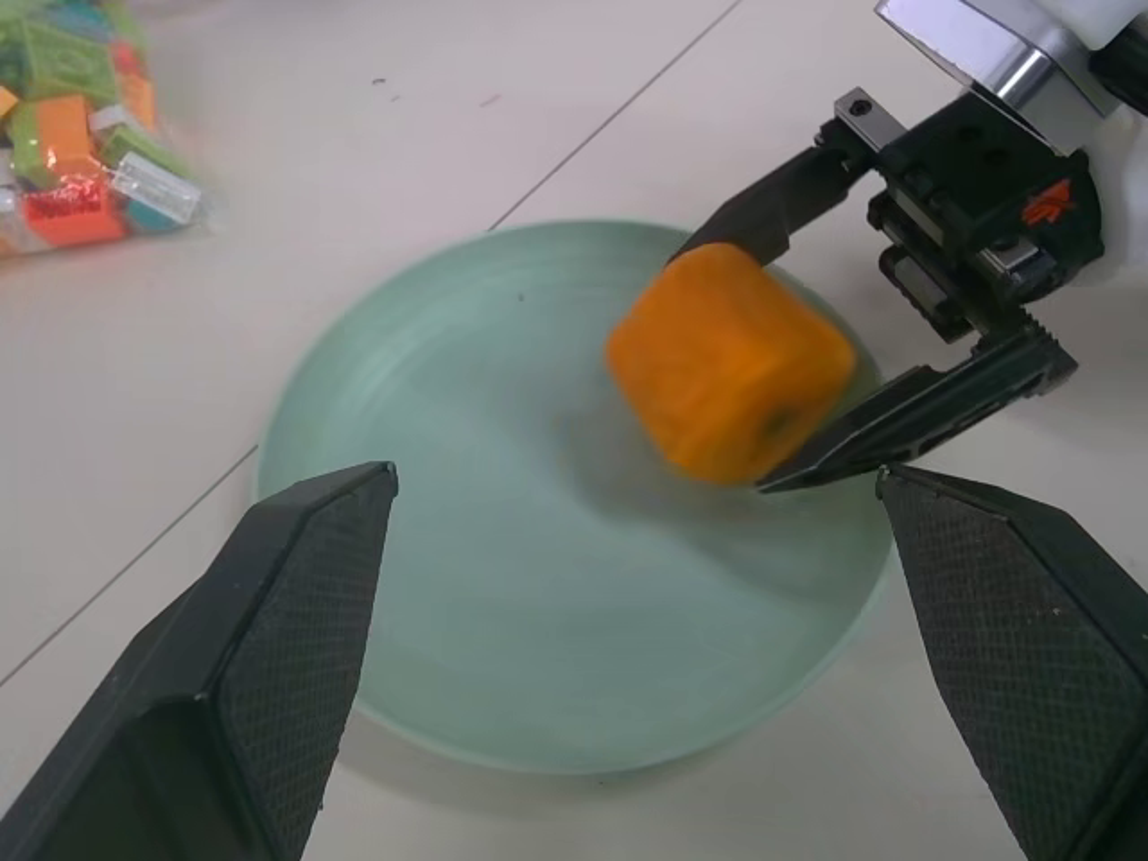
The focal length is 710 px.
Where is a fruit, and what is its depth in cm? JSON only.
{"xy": [729, 368], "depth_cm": 16.8}
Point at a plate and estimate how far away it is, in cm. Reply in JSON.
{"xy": [467, 592], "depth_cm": 19.7}
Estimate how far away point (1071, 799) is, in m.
0.064
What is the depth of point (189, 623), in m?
0.062
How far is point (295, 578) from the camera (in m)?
0.069
